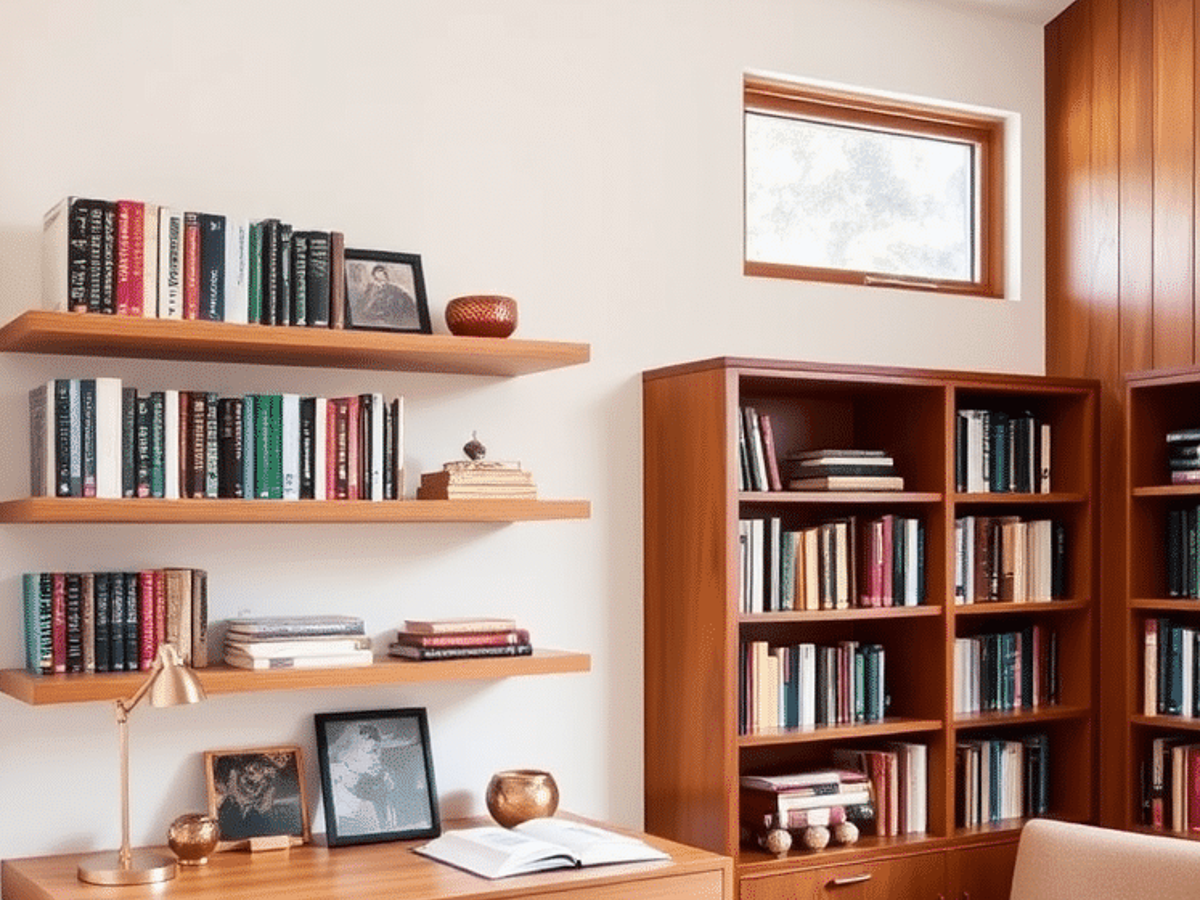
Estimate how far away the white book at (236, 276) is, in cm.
276.6
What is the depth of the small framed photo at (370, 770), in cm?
311.9
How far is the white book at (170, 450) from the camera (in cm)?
273.0
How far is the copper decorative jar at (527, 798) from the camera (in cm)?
315.8
